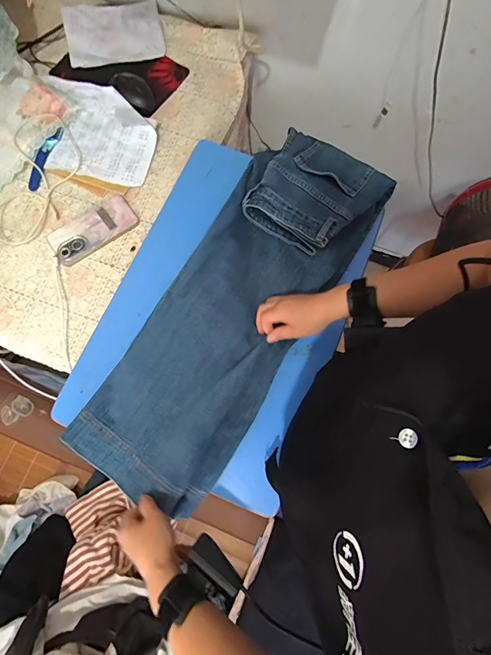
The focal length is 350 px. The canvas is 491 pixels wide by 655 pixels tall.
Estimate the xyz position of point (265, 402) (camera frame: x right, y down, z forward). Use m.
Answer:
(0.034, 0.126, 0.589)

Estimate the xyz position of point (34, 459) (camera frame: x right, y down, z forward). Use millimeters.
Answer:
(-535, 336, 882)

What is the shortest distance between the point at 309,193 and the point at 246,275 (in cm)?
18.5

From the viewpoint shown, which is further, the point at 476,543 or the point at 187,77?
the point at 187,77

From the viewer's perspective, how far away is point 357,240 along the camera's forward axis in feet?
2.119

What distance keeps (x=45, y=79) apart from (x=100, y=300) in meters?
0.528

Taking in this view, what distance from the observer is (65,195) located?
2.284ft

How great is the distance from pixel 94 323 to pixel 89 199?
260mm

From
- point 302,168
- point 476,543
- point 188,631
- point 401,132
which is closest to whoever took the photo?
point 476,543

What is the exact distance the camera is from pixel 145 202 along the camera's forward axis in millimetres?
697

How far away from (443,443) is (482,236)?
1.966ft

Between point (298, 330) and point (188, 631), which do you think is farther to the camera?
point (298, 330)

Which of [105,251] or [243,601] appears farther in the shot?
[243,601]

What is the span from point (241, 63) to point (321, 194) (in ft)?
1.367

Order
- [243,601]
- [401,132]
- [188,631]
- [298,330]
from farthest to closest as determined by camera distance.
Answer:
[401,132] > [243,601] > [298,330] > [188,631]

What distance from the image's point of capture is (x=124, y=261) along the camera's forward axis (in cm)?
66.1

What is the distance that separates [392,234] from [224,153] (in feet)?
2.641

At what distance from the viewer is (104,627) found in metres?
0.613

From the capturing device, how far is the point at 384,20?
27.16 inches

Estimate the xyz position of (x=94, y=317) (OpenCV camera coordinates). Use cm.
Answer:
(-27.4, -1.9, 63.2)

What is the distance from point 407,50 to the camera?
721 millimetres

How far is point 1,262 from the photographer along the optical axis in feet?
2.148

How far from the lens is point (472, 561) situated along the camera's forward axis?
0.447 ft
